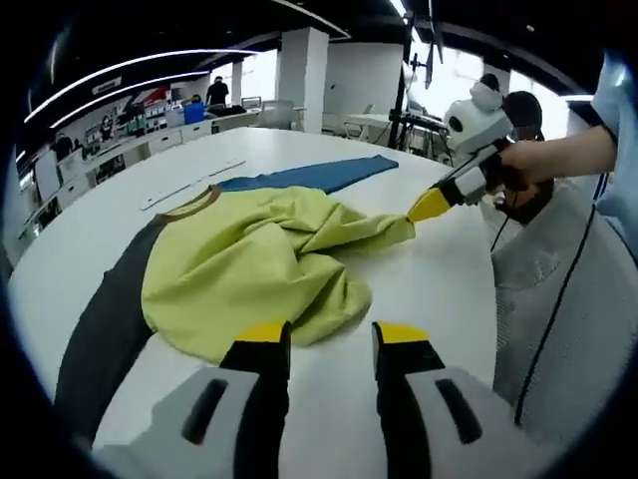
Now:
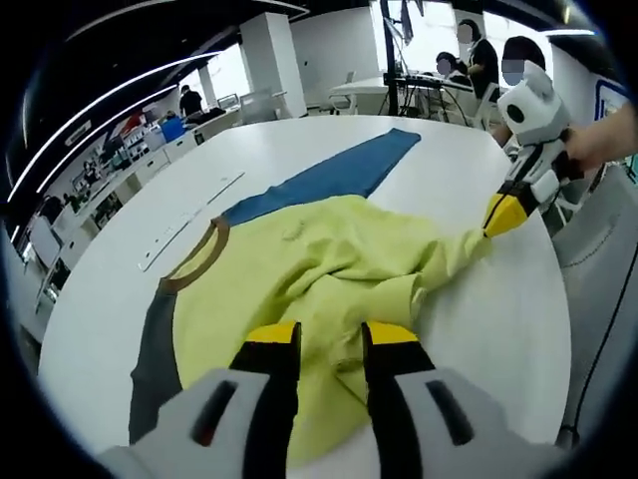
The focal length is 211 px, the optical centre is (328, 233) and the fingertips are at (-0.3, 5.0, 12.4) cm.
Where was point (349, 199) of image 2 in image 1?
[313, 190]
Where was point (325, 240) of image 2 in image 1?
[283, 207]
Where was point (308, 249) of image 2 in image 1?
[268, 210]
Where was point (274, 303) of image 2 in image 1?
[232, 235]
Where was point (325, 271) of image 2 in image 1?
[273, 221]
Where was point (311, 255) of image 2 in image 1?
[269, 213]
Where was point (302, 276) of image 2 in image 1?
[257, 223]
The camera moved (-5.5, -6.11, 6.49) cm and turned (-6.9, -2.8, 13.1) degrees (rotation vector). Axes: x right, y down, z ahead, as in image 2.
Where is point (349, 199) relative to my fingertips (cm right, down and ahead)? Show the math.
Same point in image 1: (313, 190)
Lens distortion: small
Corrected for the turn = (313, 190) rotated by (6.9, 2.8, -13.1) degrees = (310, 167)
Disparity in x = 310 - 349 = -39 px
Pixels from centre = 310 - 328 = -18 px
Depth = (focal length · move right - pixels from centre · move ahead) / disparity = (211 · (-5.5) - (-18) · 6.49) / (-39) = (-1160.5 - (-116.82)) / (-39) = -1043.68 / (-39) = 26.8 cm
Right of the camera ≈ 2.7 cm
Down from the camera ≈ -4.5 cm
Offset = (right, down, depth) - fingertips = (2.7, -4.5, 26.8) - (-0.3, 5.0, 12.4) = (3.0, -9.5, 14.4) cm
Would the fingertips close on that exact spot? no
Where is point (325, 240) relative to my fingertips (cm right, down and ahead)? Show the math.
Same point in image 1: (283, 207)
Lens distortion: small
Corrected for the turn = (283, 207) rotated by (6.9, 2.8, -13.1) degrees = (285, 191)
Disparity in y = 191 - 240 = -49 px
Pixels from centre = 191 - 233 = -42 px
Depth = (focal length · move down - pixels from centre · move ahead) / disparity = (211 · (-6.11) - (-42) · 6.49) / (-49) = (-1289.21 - (-272.58)) / (-49) = -1016.63 / (-49) = 20.7 cm
Right of the camera = (x - centre x) · depth / focal length = (325 - 328) · 20.7 / 211 = -0.3 cm
Down from the camera = (y - centre y) · depth / focal length = (240 - 233) · 20.7 / 211 = 0.7 cm
Offset = (right, down, depth) - fingertips = (-0.3, 0.7, 20.7) - (-0.3, 5.0, 12.4) = (0.0, -4.3, 8.3) cm
Would the fingertips close on that exact spot? no
